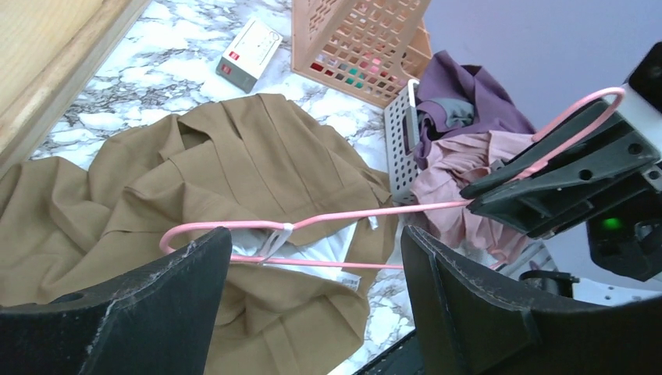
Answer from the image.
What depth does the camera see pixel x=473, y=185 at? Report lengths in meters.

0.236

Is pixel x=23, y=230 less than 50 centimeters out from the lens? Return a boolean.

True

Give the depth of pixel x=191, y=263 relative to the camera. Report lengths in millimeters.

105

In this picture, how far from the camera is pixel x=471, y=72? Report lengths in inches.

24.6

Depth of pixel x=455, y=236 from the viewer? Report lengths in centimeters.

51.0

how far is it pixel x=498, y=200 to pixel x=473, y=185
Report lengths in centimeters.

1.9

